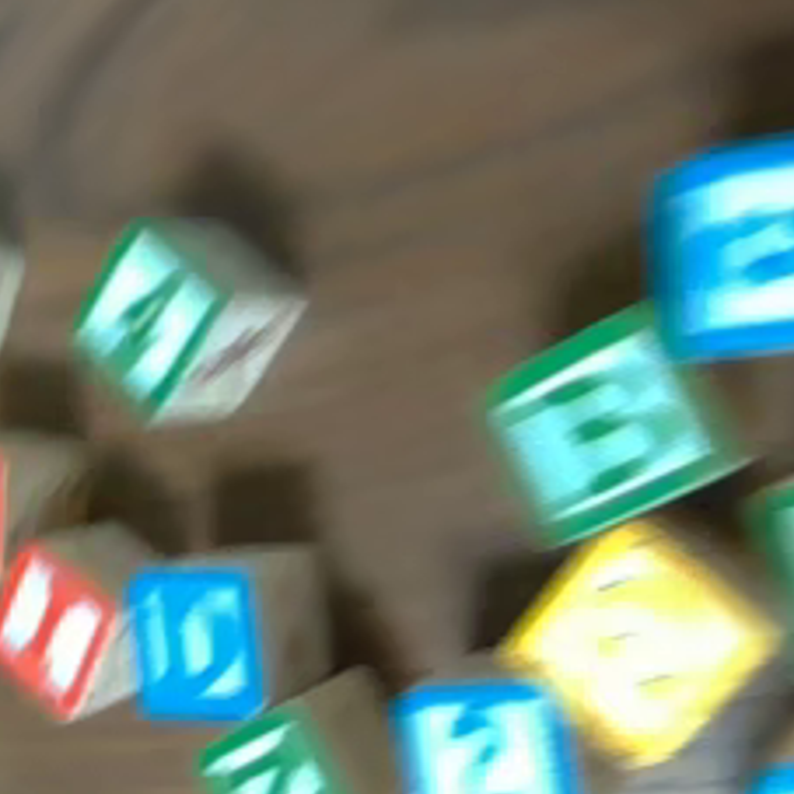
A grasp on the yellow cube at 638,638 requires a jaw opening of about 0.032 meters.
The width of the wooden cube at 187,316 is 0.039 meters.
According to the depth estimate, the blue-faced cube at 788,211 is 0.166 meters from the camera.
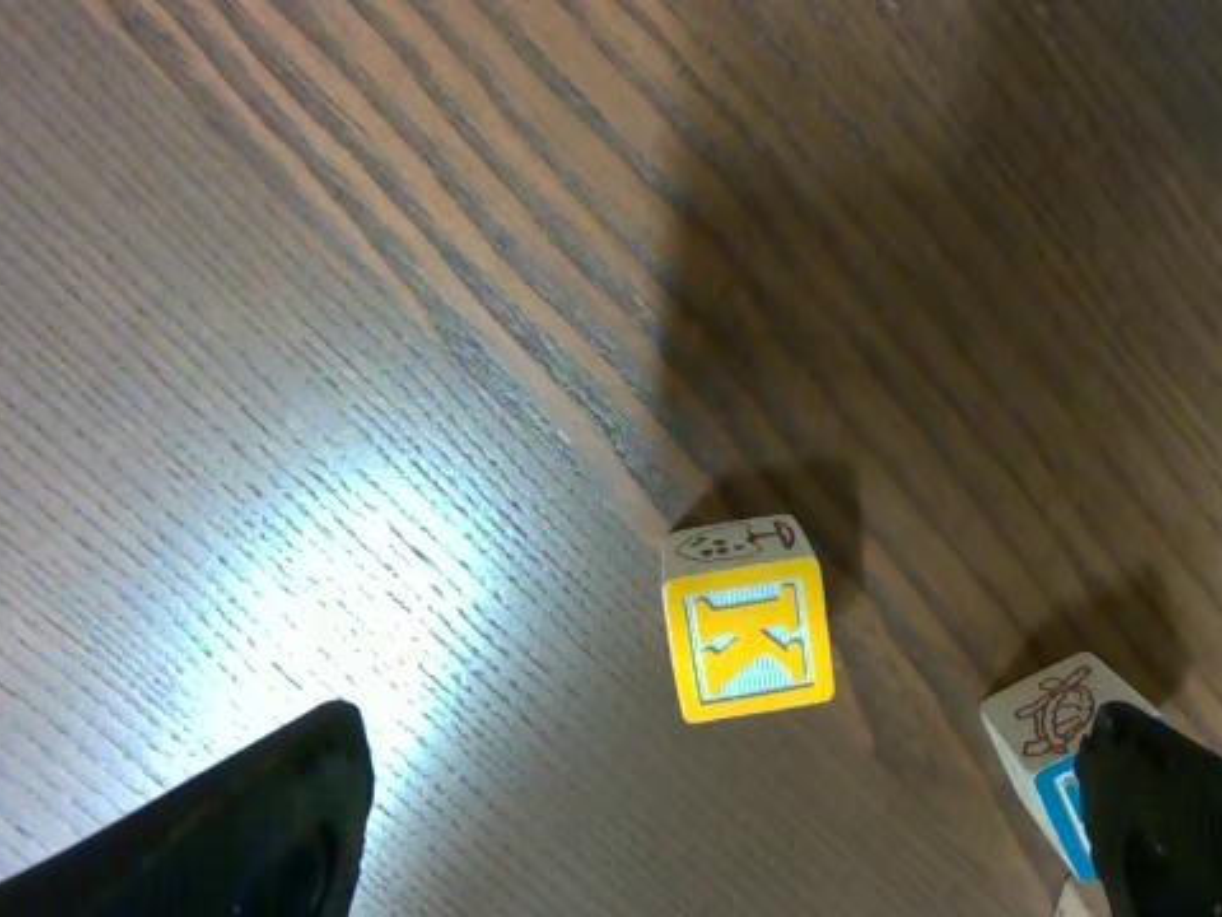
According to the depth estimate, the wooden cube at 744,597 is 0.154 meters from the camera.
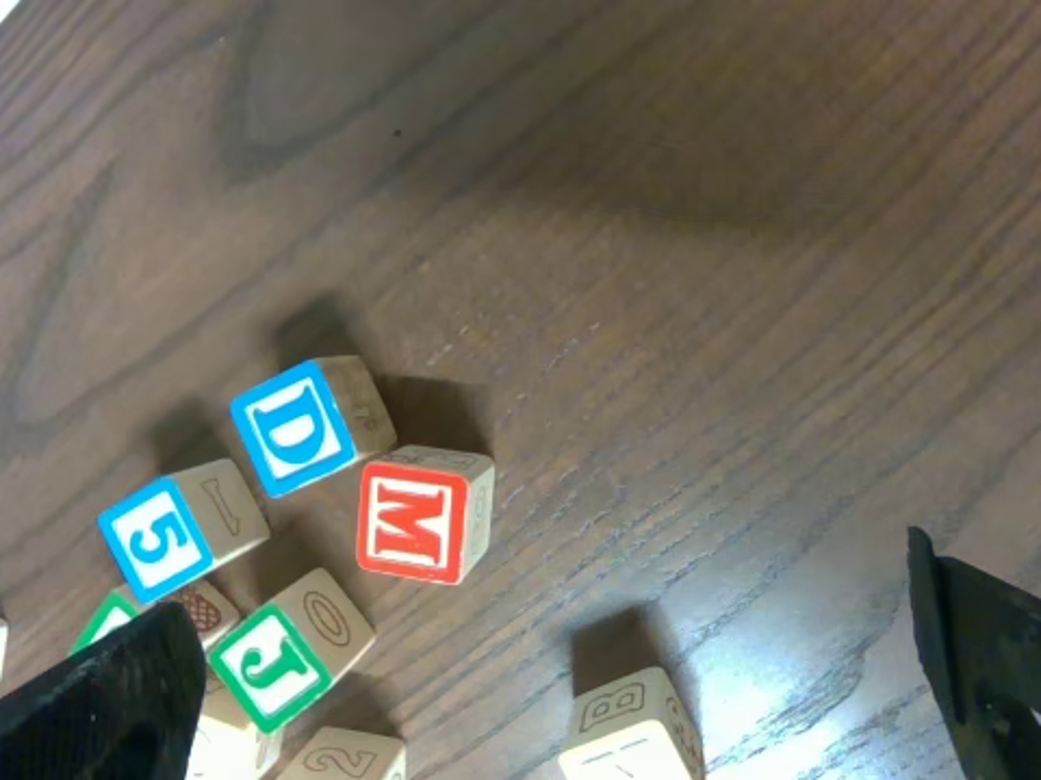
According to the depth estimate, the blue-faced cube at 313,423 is 0.192 meters from the camera.
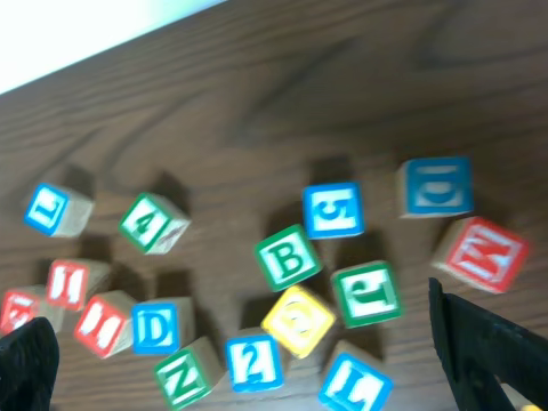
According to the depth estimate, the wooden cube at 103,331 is 0.240 meters from the camera.
